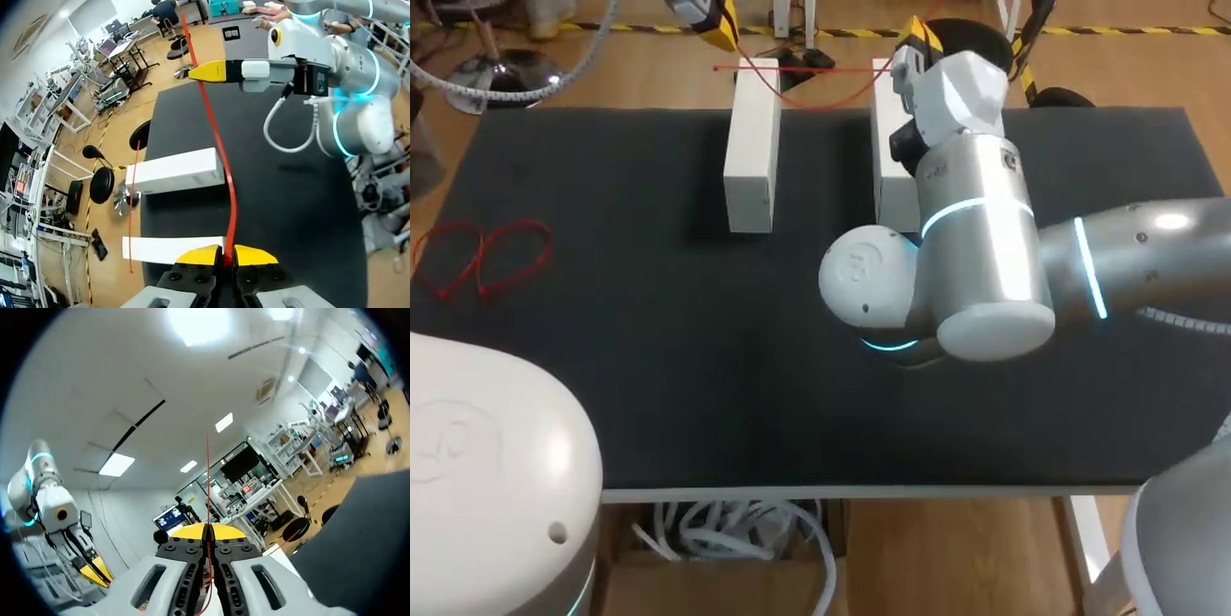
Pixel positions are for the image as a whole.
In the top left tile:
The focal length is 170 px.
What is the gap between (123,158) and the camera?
183.4cm

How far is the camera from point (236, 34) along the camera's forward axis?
4.465 ft

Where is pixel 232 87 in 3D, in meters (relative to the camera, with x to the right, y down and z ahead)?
(0.108, -0.285, 0.692)

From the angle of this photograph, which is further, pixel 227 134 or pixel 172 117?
pixel 172 117

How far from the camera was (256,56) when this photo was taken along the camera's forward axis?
1.549 meters

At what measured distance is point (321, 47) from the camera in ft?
0.501

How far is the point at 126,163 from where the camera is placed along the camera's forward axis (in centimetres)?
178.3

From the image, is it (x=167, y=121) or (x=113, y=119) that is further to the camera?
(x=113, y=119)

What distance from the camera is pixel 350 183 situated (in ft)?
1.228

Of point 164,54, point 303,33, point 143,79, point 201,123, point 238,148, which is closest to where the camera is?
point 303,33

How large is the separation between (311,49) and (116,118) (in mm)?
2610

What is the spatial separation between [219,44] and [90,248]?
3.416m

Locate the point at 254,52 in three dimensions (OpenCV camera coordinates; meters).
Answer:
(0.469, -1.077, 1.511)

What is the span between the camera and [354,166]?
83.8 cm

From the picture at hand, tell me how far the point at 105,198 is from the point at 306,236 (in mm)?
1363

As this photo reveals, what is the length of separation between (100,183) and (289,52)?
1.542 metres

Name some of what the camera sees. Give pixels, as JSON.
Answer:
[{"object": "tape", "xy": [231, 214]}]

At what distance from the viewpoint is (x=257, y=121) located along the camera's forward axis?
0.570 meters
